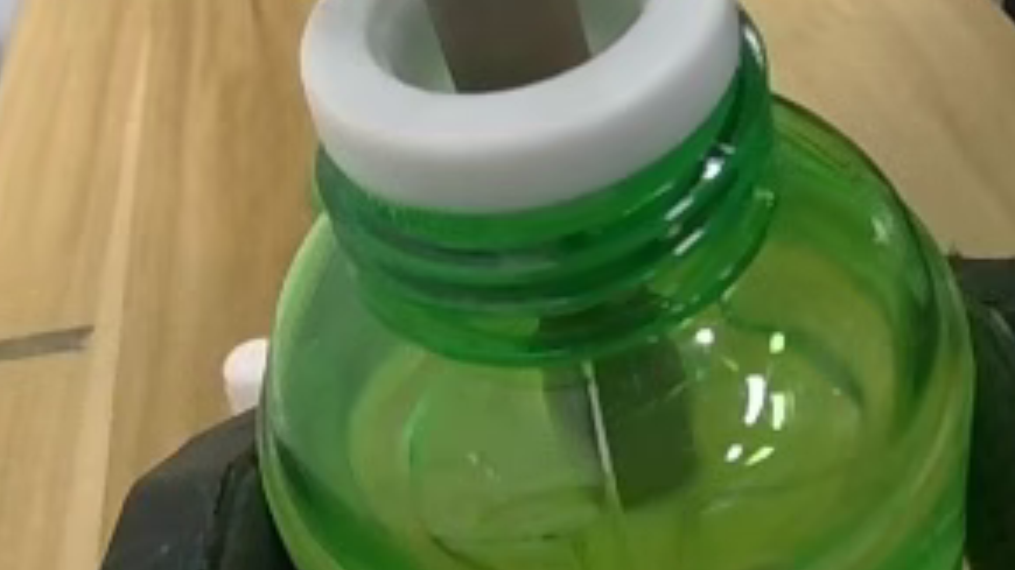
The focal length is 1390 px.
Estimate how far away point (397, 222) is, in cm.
7.0
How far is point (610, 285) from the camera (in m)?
0.070
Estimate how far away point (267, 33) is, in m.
0.403
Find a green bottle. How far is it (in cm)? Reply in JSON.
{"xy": [621, 379], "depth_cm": 7.3}
